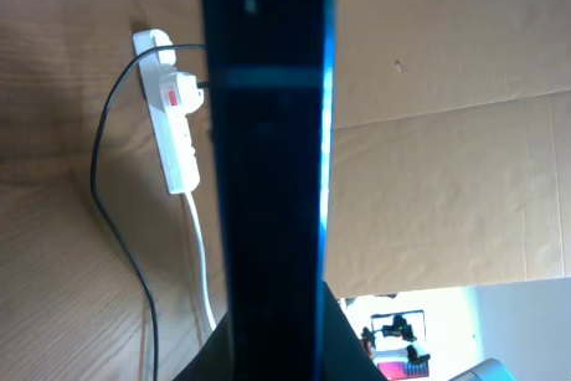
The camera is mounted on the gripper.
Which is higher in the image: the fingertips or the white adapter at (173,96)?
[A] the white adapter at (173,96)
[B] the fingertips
[A]
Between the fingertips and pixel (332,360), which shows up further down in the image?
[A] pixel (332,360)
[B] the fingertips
[A]
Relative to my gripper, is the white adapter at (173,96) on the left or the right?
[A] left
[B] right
[A]
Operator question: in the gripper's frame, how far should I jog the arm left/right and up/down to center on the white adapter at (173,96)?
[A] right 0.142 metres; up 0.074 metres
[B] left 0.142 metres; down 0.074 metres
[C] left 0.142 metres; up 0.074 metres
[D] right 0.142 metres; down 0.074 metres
[B]
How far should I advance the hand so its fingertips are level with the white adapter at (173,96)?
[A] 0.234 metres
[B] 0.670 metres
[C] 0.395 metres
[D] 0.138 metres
[C]
